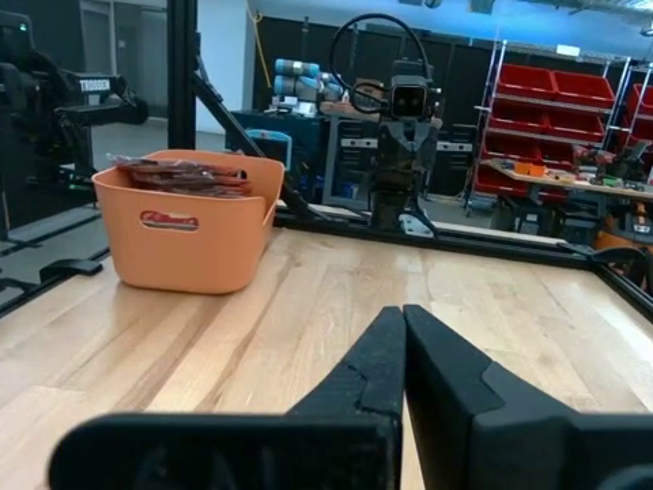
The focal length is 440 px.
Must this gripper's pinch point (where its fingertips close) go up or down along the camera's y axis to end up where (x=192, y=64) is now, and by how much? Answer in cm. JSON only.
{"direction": "up", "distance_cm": 29.7}

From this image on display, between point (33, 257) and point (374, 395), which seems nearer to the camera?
point (374, 395)

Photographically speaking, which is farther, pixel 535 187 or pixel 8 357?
pixel 535 187

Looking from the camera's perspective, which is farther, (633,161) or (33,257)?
(633,161)

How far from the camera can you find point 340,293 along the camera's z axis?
1.802 ft

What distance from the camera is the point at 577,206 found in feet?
9.57

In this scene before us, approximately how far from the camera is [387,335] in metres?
0.09

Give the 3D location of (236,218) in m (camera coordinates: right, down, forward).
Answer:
(-0.094, -0.028, 0.467)

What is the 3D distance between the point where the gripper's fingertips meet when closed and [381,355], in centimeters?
3.3

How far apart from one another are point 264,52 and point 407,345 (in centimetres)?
411.6

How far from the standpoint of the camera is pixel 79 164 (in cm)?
80.6

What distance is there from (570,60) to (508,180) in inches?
55.45

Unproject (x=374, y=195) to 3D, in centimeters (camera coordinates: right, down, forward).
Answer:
(8.3, -8.4, 74.6)

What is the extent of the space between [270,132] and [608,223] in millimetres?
2263

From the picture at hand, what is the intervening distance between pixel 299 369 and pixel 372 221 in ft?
1.36

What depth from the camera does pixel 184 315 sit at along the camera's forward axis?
464 millimetres

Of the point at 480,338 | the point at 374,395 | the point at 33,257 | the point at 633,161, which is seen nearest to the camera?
the point at 374,395

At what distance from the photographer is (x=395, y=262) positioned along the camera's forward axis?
67.2cm

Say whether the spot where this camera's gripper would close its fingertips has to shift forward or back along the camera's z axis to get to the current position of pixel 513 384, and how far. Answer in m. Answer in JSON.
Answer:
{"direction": "back", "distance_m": 0.044}

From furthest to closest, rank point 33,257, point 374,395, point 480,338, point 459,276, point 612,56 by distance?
1. point 612,56
2. point 33,257
3. point 459,276
4. point 480,338
5. point 374,395

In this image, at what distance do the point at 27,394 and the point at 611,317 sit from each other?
2.093ft

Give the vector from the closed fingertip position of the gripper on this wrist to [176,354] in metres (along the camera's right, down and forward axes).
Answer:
(-0.150, 0.078, 0.288)

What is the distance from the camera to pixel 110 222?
0.47m

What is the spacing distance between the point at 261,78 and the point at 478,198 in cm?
215.3

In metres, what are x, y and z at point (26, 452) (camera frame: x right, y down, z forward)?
(-0.188, 0.131, 0.287)

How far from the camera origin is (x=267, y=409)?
34.3 cm

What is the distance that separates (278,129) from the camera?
8.797ft
